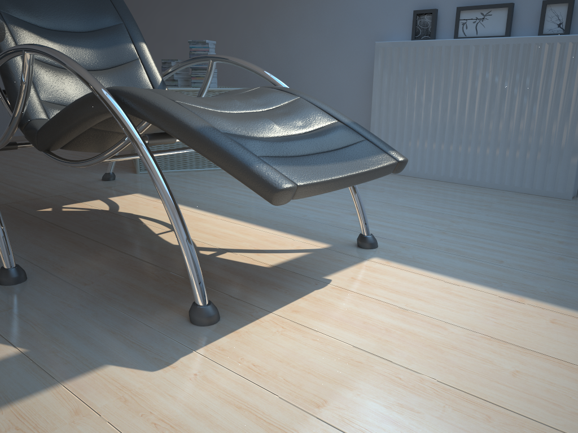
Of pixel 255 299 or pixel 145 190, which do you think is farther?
pixel 145 190

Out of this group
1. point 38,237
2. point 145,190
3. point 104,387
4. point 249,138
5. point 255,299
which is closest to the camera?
point 104,387

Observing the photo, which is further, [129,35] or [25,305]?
[129,35]

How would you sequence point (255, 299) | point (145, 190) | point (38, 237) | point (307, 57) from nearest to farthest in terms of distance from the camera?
point (255, 299), point (38, 237), point (145, 190), point (307, 57)

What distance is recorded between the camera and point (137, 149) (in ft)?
4.12

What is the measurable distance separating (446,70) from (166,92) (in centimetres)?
194

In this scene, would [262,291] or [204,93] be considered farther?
[204,93]

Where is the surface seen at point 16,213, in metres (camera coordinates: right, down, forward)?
(-1.17, -0.01, 2.14)

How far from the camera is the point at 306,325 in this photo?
122 cm

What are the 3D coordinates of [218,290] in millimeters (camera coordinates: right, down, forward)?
(-198, 209, 1408)

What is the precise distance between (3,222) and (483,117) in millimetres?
2354

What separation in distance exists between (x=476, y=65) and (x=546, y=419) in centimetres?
223

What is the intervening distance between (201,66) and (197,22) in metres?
1.26

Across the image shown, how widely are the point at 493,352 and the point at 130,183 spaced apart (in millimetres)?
2193

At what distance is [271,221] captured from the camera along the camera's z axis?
2.09m

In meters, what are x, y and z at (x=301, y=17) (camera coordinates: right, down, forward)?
(0.09, -1.41, 3.53)

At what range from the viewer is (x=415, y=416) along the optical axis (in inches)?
35.2

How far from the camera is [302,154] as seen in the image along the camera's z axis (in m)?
1.35

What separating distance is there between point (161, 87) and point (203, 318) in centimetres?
139

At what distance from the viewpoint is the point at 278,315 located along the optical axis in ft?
4.15

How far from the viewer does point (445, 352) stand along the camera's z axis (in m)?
1.11

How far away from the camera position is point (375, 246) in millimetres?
1775

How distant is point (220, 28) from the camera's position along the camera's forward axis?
405 cm
